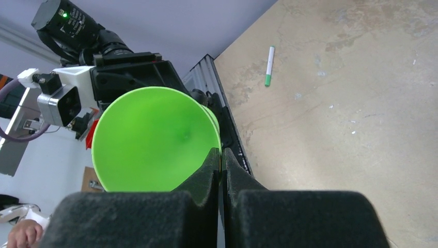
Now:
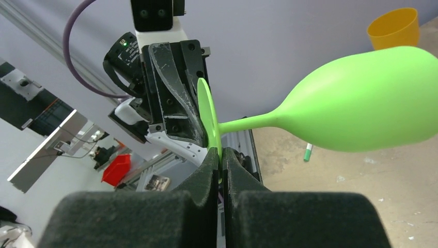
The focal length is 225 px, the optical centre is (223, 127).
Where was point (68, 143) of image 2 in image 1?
[37, 120]
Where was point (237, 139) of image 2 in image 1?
[203, 78]
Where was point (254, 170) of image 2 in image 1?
[223, 105]
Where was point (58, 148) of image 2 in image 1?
[28, 127]
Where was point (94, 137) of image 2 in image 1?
hidden
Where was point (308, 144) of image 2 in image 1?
[267, 70]
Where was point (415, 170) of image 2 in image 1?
[358, 74]
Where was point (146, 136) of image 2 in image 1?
hidden
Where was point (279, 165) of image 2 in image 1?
[244, 95]
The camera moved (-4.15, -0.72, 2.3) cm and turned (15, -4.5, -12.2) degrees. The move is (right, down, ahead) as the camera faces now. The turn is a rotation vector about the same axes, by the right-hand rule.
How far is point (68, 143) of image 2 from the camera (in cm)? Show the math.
In image 1: (37, 120)
Lens distortion: small
With the camera's turn undone = (37, 120) rotated by (-15, 4.5, 12.2) degrees = (64, 142)
Shift in x = 64 - 68 = -4 px, too small to triangulate
Depth ~ 105.1 cm
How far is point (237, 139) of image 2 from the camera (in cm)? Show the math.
In image 1: (203, 78)
Lens distortion: small
With the camera's turn undone = (203, 78) rotated by (-15, 4.5, 12.2) degrees = (225, 136)
Shift in x = 225 - 237 = -12 px
Pixels from centre = 225 - 223 = 2 px
Depth = (focal length * move right - pixels from centre * move ahead) / shift = (225 * (-4.15) - 2 * 2.3) / (-12) = (-933.75 - 4.6) / (-12) = -938.35 / (-12) = 78.2 cm
